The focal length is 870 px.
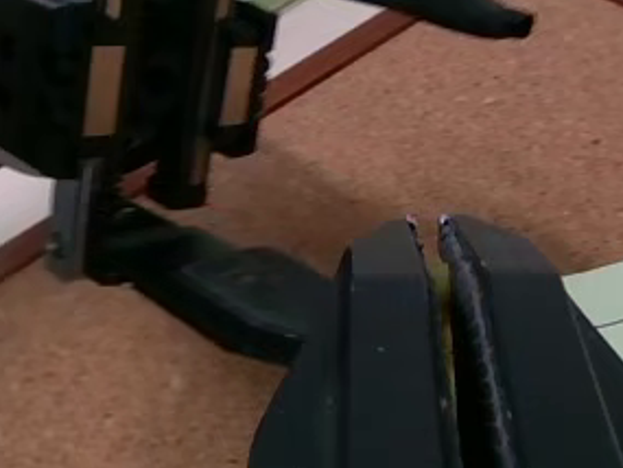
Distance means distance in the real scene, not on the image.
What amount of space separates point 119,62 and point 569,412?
0.408 feet

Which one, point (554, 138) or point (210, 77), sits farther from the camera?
point (554, 138)

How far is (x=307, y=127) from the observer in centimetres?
30.6

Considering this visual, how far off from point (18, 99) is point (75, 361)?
119 millimetres

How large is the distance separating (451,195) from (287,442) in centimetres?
19.4

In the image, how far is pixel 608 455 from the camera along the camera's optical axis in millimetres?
62

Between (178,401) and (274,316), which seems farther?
(178,401)

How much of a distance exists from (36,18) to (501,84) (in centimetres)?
16.8

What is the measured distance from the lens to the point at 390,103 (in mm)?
297

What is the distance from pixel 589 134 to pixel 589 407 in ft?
0.654

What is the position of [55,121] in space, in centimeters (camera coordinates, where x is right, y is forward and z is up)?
(-4.8, 16.3, 2.1)

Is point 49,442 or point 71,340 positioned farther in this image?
point 71,340

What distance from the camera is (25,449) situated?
0.248 metres

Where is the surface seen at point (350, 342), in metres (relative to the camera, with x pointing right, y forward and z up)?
(0.003, 0.068, -0.008)

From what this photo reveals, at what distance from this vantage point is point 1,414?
0.860ft

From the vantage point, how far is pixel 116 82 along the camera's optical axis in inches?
6.56

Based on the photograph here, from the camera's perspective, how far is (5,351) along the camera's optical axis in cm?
28.3

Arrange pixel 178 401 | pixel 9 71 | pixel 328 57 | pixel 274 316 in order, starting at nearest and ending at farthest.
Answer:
1. pixel 9 71
2. pixel 274 316
3. pixel 178 401
4. pixel 328 57

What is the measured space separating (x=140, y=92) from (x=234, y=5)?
0.028 meters

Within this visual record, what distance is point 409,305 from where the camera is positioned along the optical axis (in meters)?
0.073

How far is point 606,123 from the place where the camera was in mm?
251

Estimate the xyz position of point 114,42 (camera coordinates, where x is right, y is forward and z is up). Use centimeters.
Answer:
(-3.7, 16.3, 3.6)

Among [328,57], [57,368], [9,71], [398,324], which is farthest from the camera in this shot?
[328,57]
